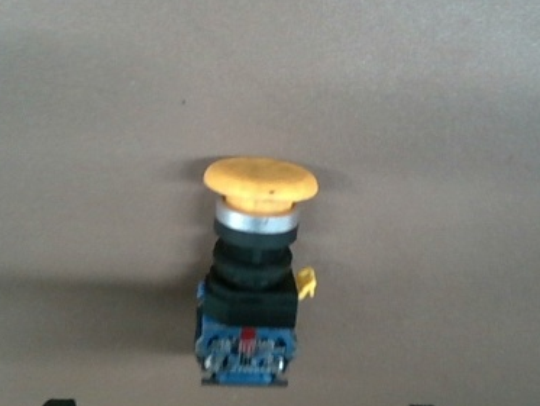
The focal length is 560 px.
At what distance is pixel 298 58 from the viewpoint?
20.0 centimetres

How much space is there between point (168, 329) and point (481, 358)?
13.4cm

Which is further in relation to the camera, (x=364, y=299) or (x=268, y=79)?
(x=364, y=299)

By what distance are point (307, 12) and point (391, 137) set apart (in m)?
0.05

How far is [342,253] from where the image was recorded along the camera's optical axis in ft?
0.72

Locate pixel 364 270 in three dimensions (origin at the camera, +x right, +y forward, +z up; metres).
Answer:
(0.038, 0.224, -0.027)

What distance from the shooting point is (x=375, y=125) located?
0.684 feet

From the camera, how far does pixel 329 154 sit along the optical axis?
0.689 feet

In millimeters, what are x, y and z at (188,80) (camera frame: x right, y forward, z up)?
(-28, 198, 43)

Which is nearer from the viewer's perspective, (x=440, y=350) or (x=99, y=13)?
(x=99, y=13)

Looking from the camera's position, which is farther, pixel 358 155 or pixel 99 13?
pixel 358 155

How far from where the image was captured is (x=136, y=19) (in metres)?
0.19

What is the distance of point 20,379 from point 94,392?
0.03 metres

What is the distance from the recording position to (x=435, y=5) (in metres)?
0.20

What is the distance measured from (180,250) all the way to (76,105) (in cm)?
6.4

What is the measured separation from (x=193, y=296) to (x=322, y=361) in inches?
2.40

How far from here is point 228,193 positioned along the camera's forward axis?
0.584 ft

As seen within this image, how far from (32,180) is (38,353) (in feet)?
0.23

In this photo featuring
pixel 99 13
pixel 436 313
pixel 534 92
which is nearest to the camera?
pixel 99 13

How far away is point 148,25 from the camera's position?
192mm

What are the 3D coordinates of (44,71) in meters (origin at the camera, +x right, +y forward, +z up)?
(-0.077, 0.193, 0.044)

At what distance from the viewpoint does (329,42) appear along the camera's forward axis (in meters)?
0.20

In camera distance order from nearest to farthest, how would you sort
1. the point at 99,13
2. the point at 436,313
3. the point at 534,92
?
the point at 99,13 → the point at 534,92 → the point at 436,313
